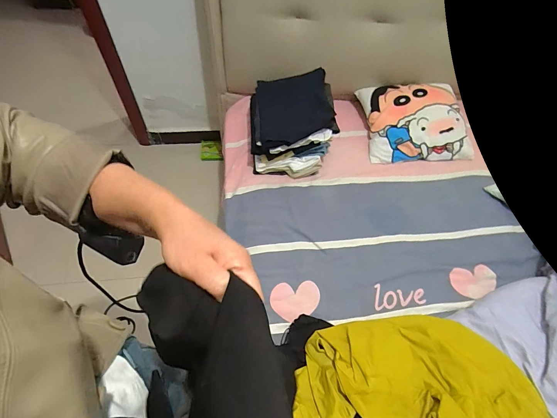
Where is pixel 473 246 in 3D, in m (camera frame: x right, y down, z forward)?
(0.641, 0.125, 0.992)

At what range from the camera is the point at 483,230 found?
1030mm

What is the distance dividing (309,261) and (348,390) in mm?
367

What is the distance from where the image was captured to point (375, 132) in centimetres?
121.3

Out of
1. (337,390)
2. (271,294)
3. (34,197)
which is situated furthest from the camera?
(271,294)

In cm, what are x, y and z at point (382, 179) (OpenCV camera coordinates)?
(39.9, -11.5, 116.2)

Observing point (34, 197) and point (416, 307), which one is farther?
point (416, 307)

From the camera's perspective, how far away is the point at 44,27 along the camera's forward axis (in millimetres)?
2021

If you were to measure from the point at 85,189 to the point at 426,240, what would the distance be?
99.9 cm

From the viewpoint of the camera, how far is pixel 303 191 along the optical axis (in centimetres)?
107.7

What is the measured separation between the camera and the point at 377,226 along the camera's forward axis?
1031 millimetres

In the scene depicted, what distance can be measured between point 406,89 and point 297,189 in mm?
625

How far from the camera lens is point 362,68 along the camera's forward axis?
159.8cm

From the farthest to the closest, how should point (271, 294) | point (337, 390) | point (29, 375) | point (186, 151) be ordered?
point (186, 151) → point (271, 294) → point (337, 390) → point (29, 375)

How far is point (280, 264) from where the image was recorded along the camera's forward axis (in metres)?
0.93

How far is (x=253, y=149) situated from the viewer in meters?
1.06

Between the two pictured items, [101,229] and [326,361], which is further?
[326,361]

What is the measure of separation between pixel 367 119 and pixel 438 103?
278 millimetres

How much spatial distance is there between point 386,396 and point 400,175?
0.79m

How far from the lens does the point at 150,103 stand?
154.2 centimetres

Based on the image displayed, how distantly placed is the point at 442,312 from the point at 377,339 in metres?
0.27

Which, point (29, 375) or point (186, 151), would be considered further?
point (186, 151)

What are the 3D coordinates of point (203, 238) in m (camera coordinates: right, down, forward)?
(-0.060, 0.024, 0.245)
